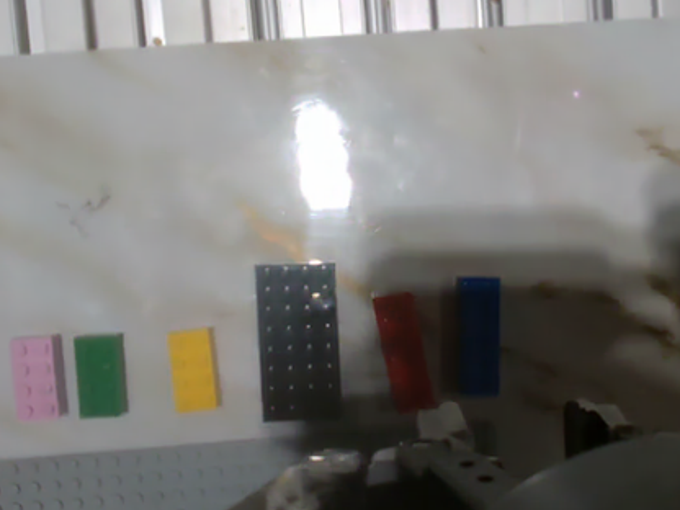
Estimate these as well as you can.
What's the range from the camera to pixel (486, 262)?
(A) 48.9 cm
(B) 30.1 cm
B

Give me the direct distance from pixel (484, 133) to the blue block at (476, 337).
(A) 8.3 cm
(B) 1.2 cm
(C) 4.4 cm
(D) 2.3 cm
A

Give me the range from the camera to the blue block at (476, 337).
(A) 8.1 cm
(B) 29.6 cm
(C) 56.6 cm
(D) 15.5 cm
B

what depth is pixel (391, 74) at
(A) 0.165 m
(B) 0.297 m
B

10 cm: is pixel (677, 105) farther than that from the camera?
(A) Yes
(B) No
A

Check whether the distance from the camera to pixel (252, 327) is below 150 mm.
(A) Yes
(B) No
B

